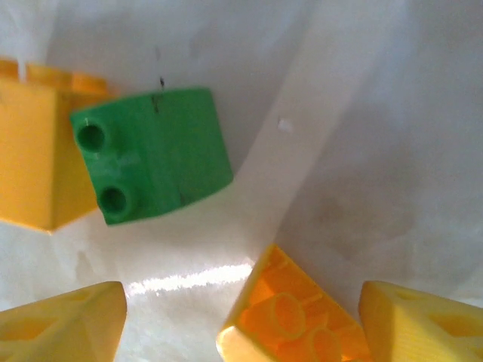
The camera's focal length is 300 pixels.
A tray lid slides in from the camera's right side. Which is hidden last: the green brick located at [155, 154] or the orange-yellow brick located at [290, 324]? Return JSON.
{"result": "the green brick"}
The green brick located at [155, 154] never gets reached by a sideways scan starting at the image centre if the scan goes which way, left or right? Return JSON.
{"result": "right"}
